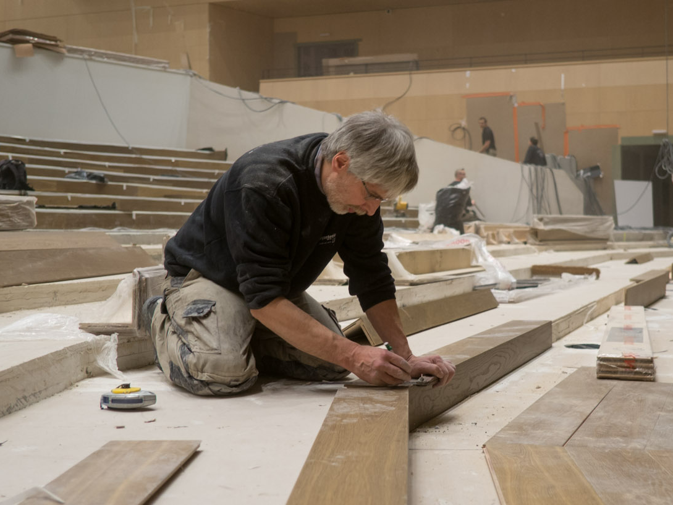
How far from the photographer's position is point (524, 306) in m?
3.49

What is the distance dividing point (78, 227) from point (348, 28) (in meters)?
11.2

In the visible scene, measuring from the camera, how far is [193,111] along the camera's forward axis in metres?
10.3

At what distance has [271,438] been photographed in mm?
1358

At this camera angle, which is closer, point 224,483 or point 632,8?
point 224,483

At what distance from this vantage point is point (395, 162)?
1.44m

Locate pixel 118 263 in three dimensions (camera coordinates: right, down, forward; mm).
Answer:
(-930, 45, 3181)

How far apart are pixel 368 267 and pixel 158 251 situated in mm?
2250

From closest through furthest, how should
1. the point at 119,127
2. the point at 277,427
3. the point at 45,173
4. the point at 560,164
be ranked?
the point at 277,427, the point at 45,173, the point at 119,127, the point at 560,164

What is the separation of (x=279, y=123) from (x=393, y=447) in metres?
9.79

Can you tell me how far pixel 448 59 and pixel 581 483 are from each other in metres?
14.5

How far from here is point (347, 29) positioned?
1549 cm

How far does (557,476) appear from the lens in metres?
1.15

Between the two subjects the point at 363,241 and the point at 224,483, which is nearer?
the point at 224,483

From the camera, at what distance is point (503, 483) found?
1136 millimetres

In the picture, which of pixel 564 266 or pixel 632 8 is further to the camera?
pixel 632 8

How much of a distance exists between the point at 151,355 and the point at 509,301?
7.06 feet

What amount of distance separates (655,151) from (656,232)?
2.20m

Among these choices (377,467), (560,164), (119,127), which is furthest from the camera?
(560,164)

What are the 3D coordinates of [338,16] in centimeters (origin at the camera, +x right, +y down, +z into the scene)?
(7, -510, 1555)

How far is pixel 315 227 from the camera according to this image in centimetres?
162

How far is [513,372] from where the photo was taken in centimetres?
221

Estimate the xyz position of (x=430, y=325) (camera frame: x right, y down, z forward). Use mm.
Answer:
(379, 293, 2856)
